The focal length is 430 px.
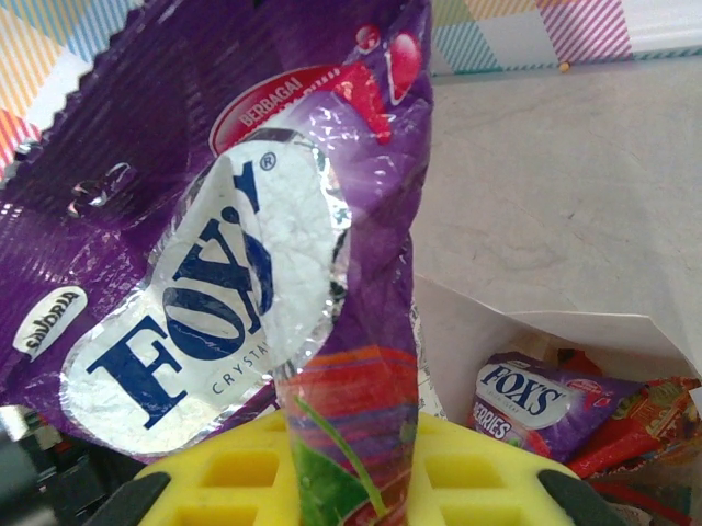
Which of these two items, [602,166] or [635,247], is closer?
[635,247]

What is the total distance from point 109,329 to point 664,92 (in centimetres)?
56.8

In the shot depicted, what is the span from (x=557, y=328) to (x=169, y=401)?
185mm

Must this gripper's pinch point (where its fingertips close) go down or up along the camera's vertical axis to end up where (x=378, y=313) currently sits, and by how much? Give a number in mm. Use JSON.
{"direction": "up", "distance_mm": 28}

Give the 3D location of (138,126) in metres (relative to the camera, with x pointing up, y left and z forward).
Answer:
(0.022, 0.033, 0.067)

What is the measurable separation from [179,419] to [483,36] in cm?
65.1

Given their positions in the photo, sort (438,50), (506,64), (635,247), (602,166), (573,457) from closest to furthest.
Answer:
(573,457)
(635,247)
(602,166)
(506,64)
(438,50)

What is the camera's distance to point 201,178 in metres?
0.074

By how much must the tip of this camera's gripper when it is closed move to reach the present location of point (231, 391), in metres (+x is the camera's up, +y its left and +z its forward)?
(0.008, 0.026, 0.000)

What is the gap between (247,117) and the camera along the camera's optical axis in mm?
69

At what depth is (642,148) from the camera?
447 mm

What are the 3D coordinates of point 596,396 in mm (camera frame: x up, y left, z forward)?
(-70, -133, 228)

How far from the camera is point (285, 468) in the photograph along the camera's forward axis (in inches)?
2.58

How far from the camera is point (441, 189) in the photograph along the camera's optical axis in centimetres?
60.5

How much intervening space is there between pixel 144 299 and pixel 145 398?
0.87 inches

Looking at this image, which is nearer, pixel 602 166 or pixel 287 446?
pixel 287 446

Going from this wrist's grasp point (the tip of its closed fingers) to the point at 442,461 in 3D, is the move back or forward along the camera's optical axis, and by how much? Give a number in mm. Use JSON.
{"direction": "back", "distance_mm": 24}

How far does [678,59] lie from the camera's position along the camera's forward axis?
45.9cm

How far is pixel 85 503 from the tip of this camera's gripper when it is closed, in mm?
161

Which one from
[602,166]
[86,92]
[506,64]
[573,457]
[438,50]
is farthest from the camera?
[438,50]

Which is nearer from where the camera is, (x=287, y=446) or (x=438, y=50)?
(x=287, y=446)

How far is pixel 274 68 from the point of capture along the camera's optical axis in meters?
0.064

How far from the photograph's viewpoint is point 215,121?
2.72 inches

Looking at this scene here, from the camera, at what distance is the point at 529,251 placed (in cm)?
48.6

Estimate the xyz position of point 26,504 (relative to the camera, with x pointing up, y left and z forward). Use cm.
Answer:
(-10.3, 13.7, 18.4)

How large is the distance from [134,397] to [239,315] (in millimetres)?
32

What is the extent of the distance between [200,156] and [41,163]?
0.079 ft
